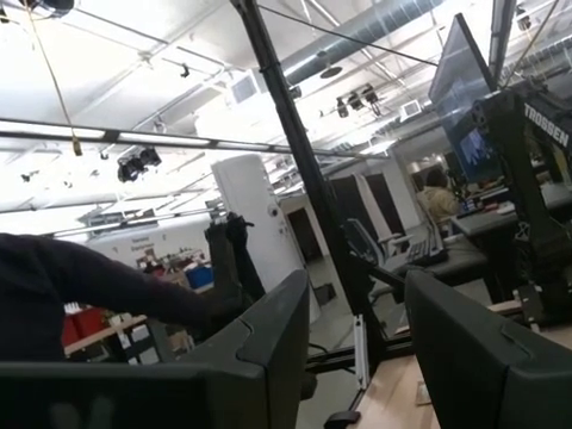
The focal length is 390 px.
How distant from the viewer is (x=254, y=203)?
436.2cm

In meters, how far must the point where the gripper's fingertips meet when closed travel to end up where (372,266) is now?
0.71

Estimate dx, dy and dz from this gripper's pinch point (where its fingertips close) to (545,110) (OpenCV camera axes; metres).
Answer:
(0.336, -0.162, 0.393)

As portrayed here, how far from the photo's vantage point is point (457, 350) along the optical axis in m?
0.07

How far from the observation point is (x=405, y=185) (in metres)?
4.82

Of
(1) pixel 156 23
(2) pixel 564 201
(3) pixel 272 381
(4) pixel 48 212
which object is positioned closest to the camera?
(3) pixel 272 381

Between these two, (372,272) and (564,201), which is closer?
(372,272)

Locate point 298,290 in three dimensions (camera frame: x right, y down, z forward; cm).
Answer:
(0.3, 1.8, 9.2)

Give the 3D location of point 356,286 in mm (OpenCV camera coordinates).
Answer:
(150, 151, 803)

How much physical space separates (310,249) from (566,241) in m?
4.24

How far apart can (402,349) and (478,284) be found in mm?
429

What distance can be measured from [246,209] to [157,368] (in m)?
4.32

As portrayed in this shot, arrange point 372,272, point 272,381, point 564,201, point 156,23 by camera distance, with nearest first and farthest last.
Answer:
point 272,381
point 372,272
point 564,201
point 156,23

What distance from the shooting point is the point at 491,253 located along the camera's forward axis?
3.397 feet

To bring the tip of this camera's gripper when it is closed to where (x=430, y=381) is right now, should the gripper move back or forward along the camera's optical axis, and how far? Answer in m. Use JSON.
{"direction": "back", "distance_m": 0.022}

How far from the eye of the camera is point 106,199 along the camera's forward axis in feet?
15.97

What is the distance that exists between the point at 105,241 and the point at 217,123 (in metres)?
1.99

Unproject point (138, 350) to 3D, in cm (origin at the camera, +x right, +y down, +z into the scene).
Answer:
(-128.9, 120.6, 353.0)

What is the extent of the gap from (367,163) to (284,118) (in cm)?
429.8

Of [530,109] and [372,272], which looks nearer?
[530,109]

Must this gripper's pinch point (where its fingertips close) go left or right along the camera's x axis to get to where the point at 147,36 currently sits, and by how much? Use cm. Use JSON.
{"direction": "left", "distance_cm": 111.8}

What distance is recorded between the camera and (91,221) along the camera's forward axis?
4.85 m

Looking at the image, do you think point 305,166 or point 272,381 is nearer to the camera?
point 272,381

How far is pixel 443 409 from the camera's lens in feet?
0.26

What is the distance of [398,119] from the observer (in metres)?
4.96

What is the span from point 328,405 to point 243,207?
3693 millimetres

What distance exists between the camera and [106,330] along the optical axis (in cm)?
286.4
